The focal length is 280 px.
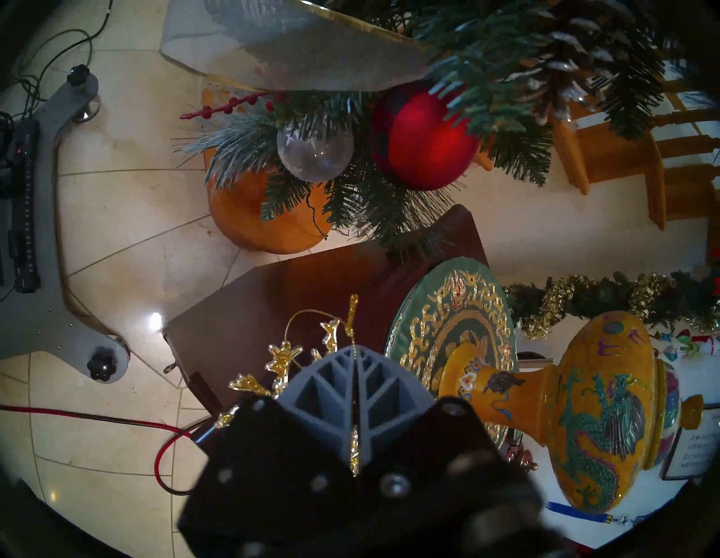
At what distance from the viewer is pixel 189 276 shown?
2.342 feet

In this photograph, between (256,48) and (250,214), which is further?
(250,214)

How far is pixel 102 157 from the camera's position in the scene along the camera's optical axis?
57.6 centimetres

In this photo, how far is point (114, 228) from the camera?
23.64 inches

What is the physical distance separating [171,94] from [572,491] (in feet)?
3.576

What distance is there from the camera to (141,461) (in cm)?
58.8

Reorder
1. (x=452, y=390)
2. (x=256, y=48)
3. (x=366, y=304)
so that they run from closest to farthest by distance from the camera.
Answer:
(x=256, y=48), (x=366, y=304), (x=452, y=390)

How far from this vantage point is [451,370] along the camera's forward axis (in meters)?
0.241

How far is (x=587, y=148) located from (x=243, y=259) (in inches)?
38.23

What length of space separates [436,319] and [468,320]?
0.056 metres

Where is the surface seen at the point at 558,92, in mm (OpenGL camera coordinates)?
(81, 73, -90)

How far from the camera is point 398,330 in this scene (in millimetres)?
203

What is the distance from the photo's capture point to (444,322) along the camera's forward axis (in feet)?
0.802

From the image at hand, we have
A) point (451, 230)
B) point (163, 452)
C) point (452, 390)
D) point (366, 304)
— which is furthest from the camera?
point (163, 452)

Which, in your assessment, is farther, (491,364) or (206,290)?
(206,290)

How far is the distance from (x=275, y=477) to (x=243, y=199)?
680 mm

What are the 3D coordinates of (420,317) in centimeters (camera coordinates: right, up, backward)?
(5.4, -3.4, -22.1)

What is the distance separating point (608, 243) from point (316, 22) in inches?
36.63

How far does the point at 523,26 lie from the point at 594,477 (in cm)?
21.6

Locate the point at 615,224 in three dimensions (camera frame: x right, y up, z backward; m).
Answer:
(0.712, 0.141, -0.629)

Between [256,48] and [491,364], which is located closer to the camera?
[256,48]

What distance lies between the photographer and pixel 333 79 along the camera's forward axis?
0.483 ft

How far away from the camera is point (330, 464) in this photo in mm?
53
